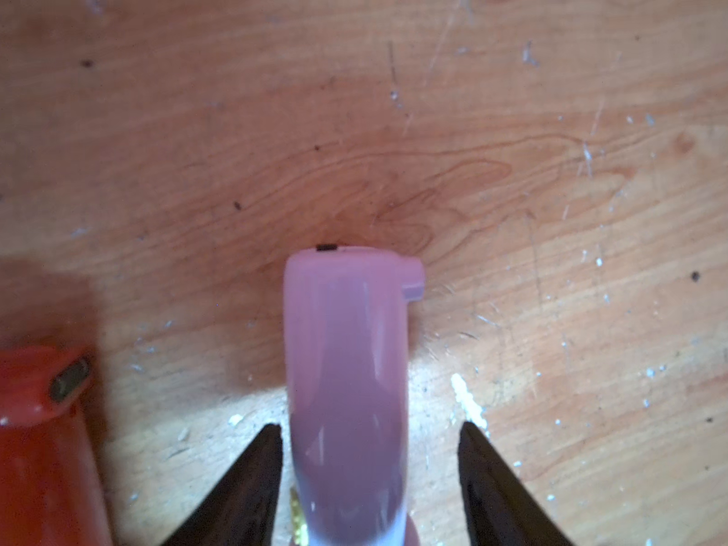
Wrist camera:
[INFO] the red flashlight at (x=5, y=449) distance to camera: 8 centimeters
[INFO] camera-to-lilac flashlight at (x=346, y=360) distance: 8 centimeters
[INFO] the worktop at (x=588, y=189) camera range: 12 centimeters
[INFO] the surface at (x=674, y=48) z-depth: 12 centimeters
